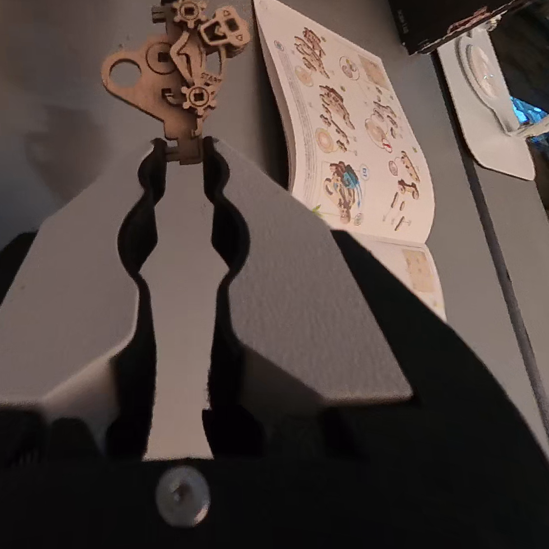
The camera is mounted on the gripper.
estimated depth of the point at x=177, y=494: 5.8 centimetres
est. distance the point at x=119, y=17 to the point at x=177, y=494: 19.5 centimetres
camera range to the point at x=432, y=353: 8.0 centimetres
distance camera to the point at x=326, y=418: 7.1 centimetres
measured distance the point at x=222, y=113 to the point at x=489, y=124: 37.0 centimetres
Euclidean the point at x=432, y=353–the point at x=118, y=481: 5.0 centimetres
larger camera distance the point at x=118, y=481 or the point at x=489, y=124: The point at x=489, y=124
